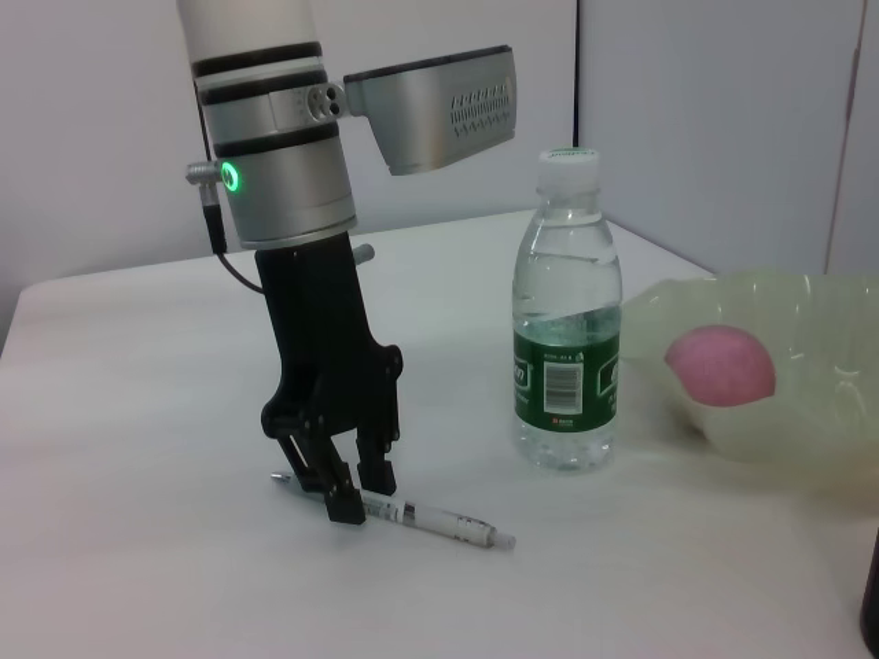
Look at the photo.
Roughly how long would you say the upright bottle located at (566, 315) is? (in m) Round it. Maybe 0.18 m.
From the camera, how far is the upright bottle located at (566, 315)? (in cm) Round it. Roughly 44 cm from the viewpoint.
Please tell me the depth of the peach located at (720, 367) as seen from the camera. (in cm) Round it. 49 cm from the camera.
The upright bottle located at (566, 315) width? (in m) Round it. I'd estimate 0.06 m.
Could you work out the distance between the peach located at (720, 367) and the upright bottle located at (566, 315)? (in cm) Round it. About 11 cm, straight-line.
